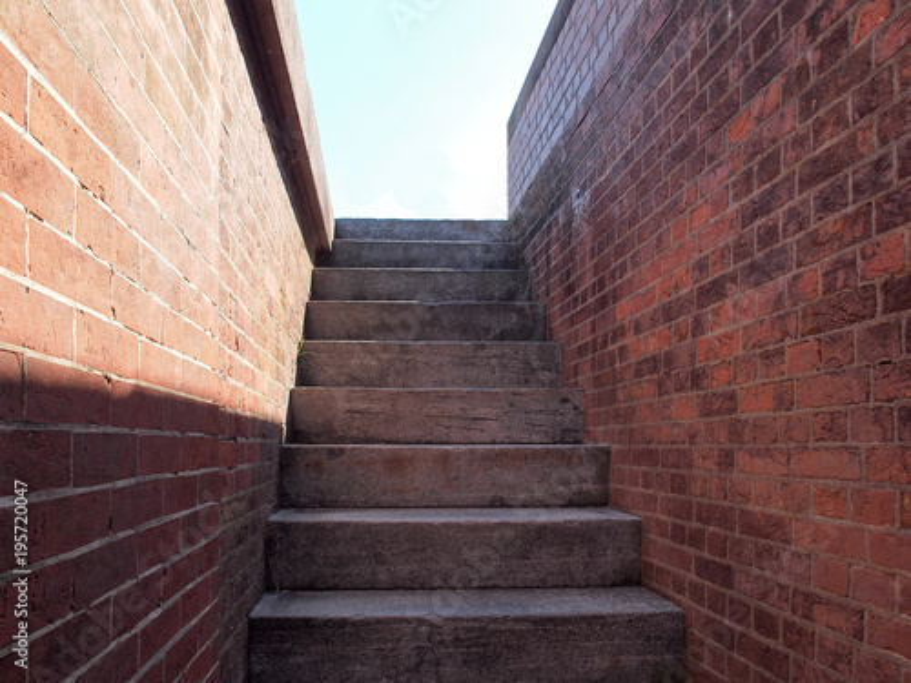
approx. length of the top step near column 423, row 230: 0.8 meters.
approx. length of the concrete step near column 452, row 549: 0.9 meters.
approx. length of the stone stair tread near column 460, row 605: 1.0 meters.
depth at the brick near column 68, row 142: 0.9 meters.
